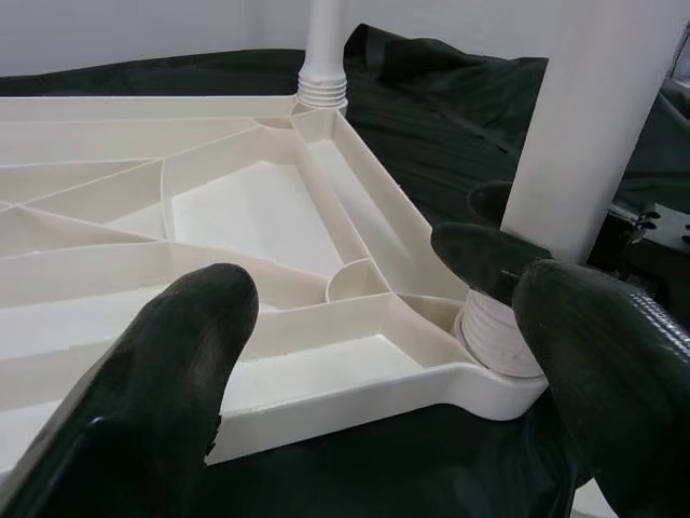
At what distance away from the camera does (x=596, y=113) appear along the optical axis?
0.15 m

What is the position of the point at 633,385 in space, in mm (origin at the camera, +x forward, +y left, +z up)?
(63, -41, -18)

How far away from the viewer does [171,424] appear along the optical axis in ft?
0.20

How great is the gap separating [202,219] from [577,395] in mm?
269

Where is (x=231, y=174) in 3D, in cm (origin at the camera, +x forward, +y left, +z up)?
(35.9, 9.8, 6.9)

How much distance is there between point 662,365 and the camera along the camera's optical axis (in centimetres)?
6.1

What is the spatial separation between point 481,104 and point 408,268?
0.35 metres

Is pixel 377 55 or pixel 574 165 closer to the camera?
pixel 574 165

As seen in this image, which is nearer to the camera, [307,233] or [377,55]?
[307,233]

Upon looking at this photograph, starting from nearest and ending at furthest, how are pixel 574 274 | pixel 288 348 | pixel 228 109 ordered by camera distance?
pixel 574 274
pixel 288 348
pixel 228 109

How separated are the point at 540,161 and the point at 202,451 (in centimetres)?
15.5

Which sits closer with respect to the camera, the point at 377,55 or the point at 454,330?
the point at 454,330

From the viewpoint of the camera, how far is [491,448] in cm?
20.7

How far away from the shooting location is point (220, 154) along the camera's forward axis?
1.141 ft

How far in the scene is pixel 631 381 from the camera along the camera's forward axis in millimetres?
64

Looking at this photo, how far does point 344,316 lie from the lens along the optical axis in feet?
0.73

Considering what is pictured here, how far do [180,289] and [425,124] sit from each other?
1.492ft

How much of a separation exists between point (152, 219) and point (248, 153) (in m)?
0.11

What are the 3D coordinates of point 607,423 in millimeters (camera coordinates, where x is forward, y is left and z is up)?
(68, -40, -26)

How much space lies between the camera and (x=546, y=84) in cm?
16.1

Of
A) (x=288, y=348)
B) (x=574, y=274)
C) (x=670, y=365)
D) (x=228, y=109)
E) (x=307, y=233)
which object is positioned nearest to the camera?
(x=670, y=365)

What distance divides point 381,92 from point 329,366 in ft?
1.43

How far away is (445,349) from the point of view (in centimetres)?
21.5
